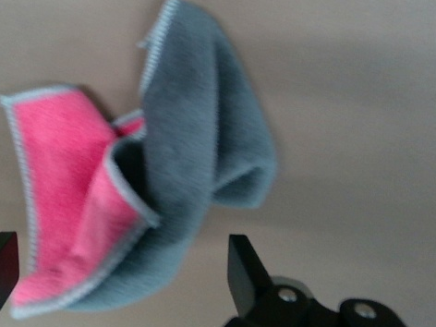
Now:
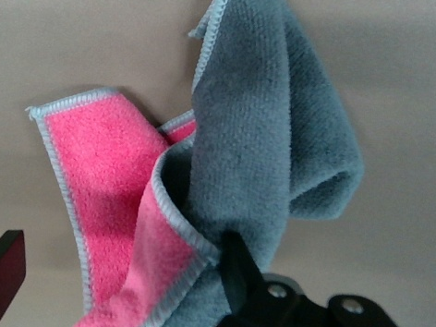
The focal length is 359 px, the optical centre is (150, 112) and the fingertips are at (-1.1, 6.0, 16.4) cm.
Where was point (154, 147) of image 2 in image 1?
[105, 137]
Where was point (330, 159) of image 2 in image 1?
[246, 155]
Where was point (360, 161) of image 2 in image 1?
[273, 159]
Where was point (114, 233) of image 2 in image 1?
[65, 209]
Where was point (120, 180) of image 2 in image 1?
[73, 164]
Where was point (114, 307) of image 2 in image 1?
[60, 266]
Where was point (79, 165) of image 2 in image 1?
[39, 148]
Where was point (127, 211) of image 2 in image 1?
[77, 191]
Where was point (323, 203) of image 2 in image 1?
[244, 193]
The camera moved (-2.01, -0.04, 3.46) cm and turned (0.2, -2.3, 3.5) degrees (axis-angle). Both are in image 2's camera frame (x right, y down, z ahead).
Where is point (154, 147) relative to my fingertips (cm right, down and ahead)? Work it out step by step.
Same point in image 1: (105, 137)
Lens distortion: small
Without the rotation = (105, 137) rotated by (-0.2, 2.3, -3.5) degrees = (121, 140)
Shift in x = 121 - 154 = -33 px
Pixels from centre = 121 - 150 = -29 px
Depth = (focal length * move right - pixels from centre * move ahead) / shift = (359 * (-2.01) - (-29) * 3.46) / (-33) = (-721.59 - (-100.34)) / (-33) = -621.25 / (-33) = 18.8 cm
Right of the camera = (x - centre x) * depth / focal length = (154 - 150) * 18.8 / 359 = 0.2 cm
Down from the camera = (y - centre y) * depth / focal length = (147 - 112) * 18.8 / 359 = 1.8 cm
Offset = (right, down, depth) - fingertips = (0.2, 1.8, 18.8) - (-1.1, 6.0, 16.4) = (1.3, -4.2, 2.4) cm
Between the fingers? no
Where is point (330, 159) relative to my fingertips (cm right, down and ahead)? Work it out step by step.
Same point in image 1: (246, 155)
Lens distortion: small
Without the rotation = (246, 155) rotated by (-0.2, 2.3, -3.5) degrees = (264, 150)
Shift in x = 264 - 330 = -66 px
Pixels from centre = 264 - 150 = 114 px
Depth = (focal length * move right - pixels from centre * move ahead) / shift = (359 * (-2.01) - 114 * 3.46) / (-66) = (-721.59 - 394.44) / (-66) = -1116.03 / (-66) = 16.9 cm
Right of the camera = (x - centre x) * depth / focal length = (330 - 150) * 16.9 / 359 = 8.5 cm
Down from the camera = (y - centre y) * depth / focal length = (159 - 112) * 16.9 / 359 = 2.2 cm
Offset = (right, down, depth) - fingertips = (8.5, 2.2, 16.9) - (-1.1, 6.0, 16.4) = (9.6, -3.8, 0.5) cm
Between the fingers? no
